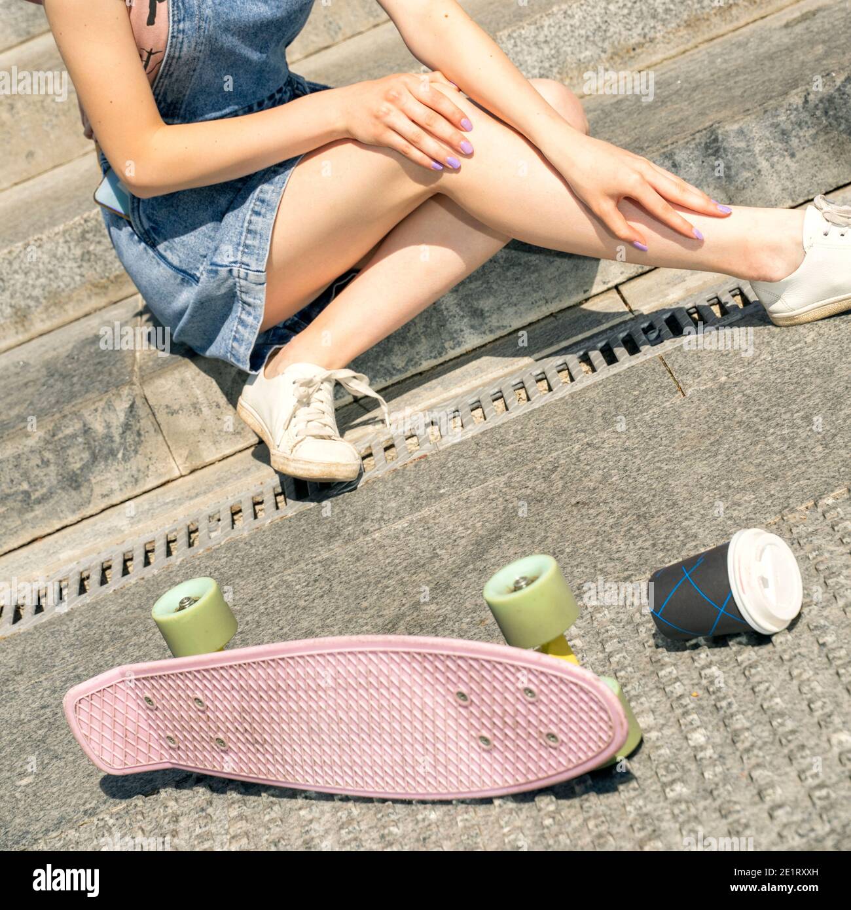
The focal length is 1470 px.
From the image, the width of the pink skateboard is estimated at 0.5 feet.
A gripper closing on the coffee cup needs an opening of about 0.3 feet.
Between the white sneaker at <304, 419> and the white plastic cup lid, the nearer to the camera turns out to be the white plastic cup lid.
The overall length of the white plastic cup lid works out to 0.3 feet.
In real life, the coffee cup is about 0.5 feet long.
